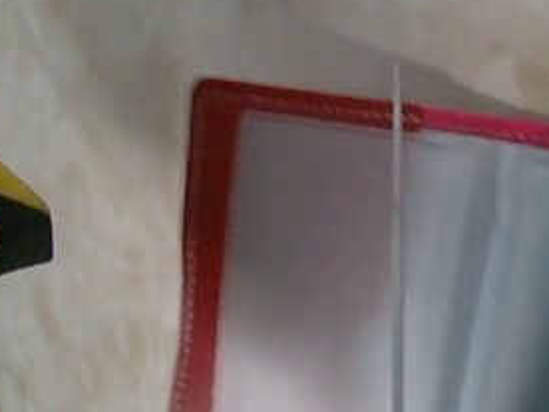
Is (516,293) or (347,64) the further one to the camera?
(347,64)

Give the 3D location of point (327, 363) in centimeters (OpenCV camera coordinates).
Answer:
(1.1, 3.2, 16.0)

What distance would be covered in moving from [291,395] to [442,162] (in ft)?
0.20

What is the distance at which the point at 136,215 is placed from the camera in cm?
25.3

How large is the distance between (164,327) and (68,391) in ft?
0.23

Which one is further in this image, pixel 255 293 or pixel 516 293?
pixel 255 293

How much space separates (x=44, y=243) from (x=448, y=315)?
0.11 metres

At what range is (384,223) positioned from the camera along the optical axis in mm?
151

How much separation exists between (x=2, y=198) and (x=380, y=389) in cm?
10.3

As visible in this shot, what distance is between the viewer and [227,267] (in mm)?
178

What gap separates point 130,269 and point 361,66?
0.11 meters

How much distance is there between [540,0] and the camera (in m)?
0.14

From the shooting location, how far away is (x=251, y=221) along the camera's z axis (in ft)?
0.57

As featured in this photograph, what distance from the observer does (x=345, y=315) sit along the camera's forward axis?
15.7 centimetres

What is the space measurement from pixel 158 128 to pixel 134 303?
2.16 inches

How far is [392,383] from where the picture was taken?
5.82 inches

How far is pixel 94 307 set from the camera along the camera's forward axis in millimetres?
274

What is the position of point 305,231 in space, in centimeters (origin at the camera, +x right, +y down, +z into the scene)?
(0.7, 0.6, 16.4)

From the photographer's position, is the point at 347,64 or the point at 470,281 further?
the point at 347,64

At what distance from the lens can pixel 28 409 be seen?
1.037 feet

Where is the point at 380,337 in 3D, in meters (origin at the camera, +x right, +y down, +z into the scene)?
(0.021, 0.026, 0.152)
